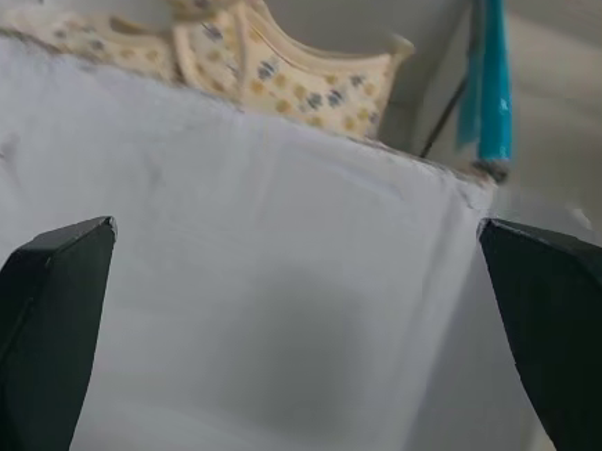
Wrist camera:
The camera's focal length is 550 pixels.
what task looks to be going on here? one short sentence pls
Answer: The open gripper is facing a plain white surface, but the exact task isn't clear.
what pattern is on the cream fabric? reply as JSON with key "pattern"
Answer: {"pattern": "small yellow and dark blue-grey floral print"}
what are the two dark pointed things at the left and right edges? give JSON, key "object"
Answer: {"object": "gripper fingers"}
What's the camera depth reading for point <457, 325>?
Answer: 5.0 inches
